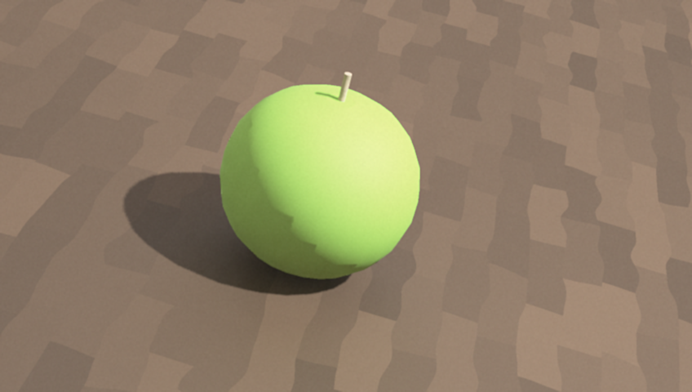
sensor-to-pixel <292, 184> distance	42 cm.
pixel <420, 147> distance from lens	57 cm.
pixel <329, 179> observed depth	42 cm.
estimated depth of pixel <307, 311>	44 cm.
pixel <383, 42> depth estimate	66 cm.
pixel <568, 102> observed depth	65 cm.
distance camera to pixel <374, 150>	42 cm.
